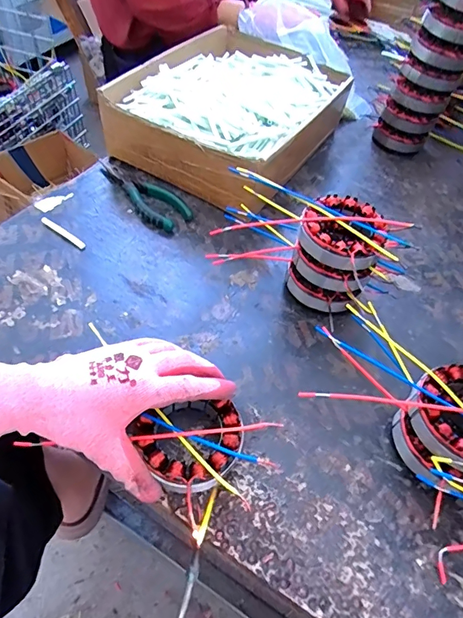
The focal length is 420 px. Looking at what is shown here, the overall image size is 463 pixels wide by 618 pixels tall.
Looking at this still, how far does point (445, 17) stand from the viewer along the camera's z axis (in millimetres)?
559

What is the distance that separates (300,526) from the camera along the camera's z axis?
1.089ft

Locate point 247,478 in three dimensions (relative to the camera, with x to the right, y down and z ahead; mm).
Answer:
(13, 140, 351)

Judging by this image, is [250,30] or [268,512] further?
[250,30]

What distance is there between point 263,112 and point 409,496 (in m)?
0.477

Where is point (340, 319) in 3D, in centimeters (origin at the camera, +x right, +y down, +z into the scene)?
(11.9, 1.1, 46.3)

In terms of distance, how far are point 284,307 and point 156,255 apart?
0.525 feet

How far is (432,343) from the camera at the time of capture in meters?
0.455

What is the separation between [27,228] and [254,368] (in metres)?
0.310

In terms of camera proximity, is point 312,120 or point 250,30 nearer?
point 312,120

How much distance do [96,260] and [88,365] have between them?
0.197 m

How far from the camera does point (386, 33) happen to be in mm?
985

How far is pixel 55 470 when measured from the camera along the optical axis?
1.905 ft

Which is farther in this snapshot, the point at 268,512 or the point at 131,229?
the point at 131,229

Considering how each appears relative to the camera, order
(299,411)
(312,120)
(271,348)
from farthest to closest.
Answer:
(312,120) > (271,348) > (299,411)

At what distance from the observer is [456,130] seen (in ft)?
2.499

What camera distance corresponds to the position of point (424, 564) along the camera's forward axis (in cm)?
32.4

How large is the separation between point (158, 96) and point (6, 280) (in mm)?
301

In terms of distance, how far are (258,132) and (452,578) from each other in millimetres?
498

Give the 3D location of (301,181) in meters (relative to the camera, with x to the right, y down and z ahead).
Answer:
(0.103, -0.186, 0.622)

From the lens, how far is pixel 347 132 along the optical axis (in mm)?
720

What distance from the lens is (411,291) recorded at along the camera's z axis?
1.651 ft

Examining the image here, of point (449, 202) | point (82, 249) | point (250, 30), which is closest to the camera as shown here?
point (82, 249)
